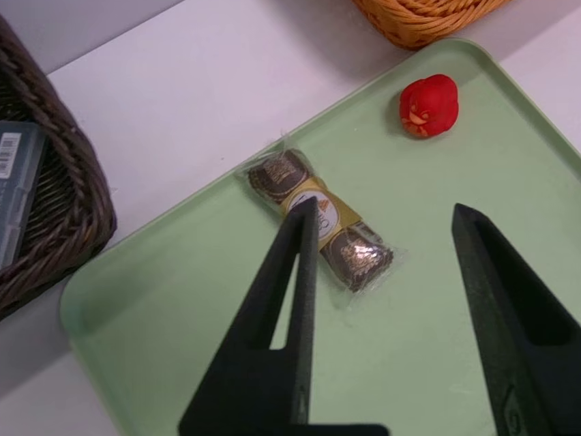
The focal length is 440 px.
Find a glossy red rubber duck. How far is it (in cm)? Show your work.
Position in the image: (429, 96)
Endpoints: (400, 116), (456, 98)
Size in the image = sqrt((456 - 400)^2 + (116 - 98)^2) = 59 px
Actual size: about 4.4 cm
Distance from the camera = focal length * actual size / size in the image = 440 * 4.4 / 59 = 32.8 cm
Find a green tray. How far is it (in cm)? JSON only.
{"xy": [151, 299], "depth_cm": 31.4}
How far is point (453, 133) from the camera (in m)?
0.352
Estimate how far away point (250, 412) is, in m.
0.076
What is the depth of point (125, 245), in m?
0.318
